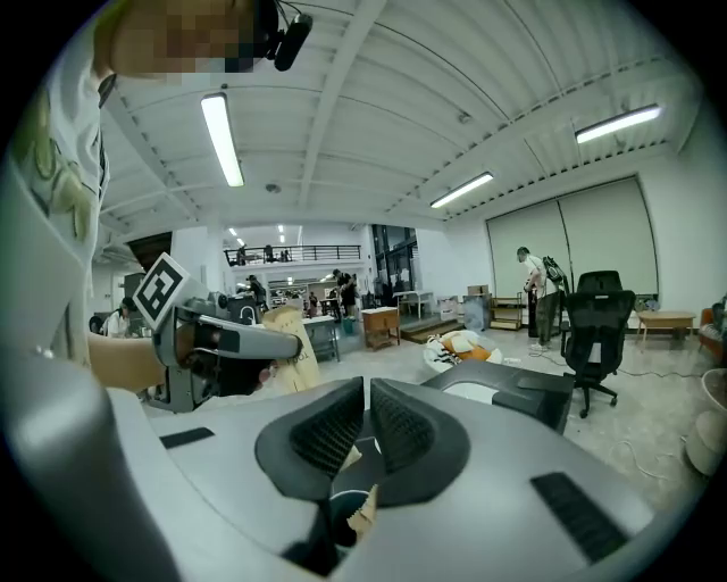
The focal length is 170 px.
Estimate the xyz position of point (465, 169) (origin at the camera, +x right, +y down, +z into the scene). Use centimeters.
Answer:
(165.1, -210.3, 229.6)

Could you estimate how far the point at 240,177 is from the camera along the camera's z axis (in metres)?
1.52

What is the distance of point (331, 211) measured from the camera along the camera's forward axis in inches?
129.83

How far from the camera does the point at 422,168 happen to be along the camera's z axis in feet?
7.78

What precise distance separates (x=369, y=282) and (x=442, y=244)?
2.55 meters

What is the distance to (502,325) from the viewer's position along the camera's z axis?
3335 mm

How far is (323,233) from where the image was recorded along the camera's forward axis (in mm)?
5079

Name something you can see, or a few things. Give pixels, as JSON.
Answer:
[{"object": "cup", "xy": [340, 515]}]

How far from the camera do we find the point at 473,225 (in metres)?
4.01

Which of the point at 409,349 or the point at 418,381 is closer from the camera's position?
the point at 418,381

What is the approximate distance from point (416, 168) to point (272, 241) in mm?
4806

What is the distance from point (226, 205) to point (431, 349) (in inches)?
162.28

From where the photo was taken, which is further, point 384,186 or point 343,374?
point 384,186

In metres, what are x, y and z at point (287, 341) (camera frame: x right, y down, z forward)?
(-0.080, 0.048, 0.163)

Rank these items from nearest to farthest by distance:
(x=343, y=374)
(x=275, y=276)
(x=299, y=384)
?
1. (x=299, y=384)
2. (x=343, y=374)
3. (x=275, y=276)

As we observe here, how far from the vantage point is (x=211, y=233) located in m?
2.30

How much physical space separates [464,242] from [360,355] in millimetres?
4024

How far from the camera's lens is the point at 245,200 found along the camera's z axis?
2500 millimetres
